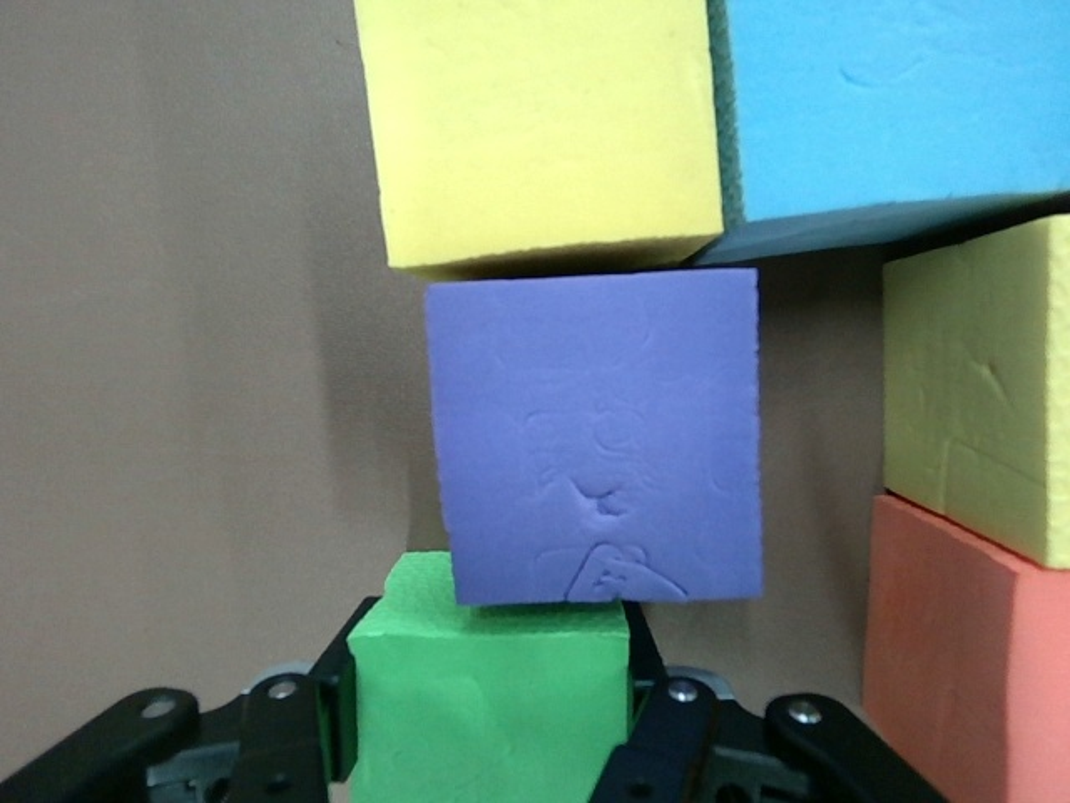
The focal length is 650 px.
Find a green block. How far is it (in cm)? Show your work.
Position in the image: (489, 703)
Endpoints: (358, 677), (627, 677)
Apparent size = 627 - 358 = 269 px
Actual size: about 5.2 cm
Depth = focal length * actual size / apparent size = 650 * 5.2 / 269 = 12.6 cm
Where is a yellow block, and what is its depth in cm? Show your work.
Position in the image: (544, 132)
Endpoints: (373, 140), (715, 124)
Apparent size = sqrt((715 - 373)^2 + (140 - 124)^2) = 342 px
Actual size: about 5.9 cm
Depth = focal length * actual size / apparent size = 650 * 5.9 / 342 = 11.2 cm
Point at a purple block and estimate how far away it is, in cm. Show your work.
Position in the image: (596, 397)
Endpoints: (591, 277), (597, 601)
Apparent size = sqrt((597 - 591)^2 + (601 - 277)^2) = 324 px
Actual size: about 5.9 cm
Depth = focal length * actual size / apparent size = 650 * 5.9 / 324 = 11.8 cm
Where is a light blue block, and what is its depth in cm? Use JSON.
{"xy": [881, 121], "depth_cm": 11.0}
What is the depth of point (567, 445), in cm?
11.8
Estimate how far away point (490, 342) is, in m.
0.117
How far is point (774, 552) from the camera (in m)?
0.176
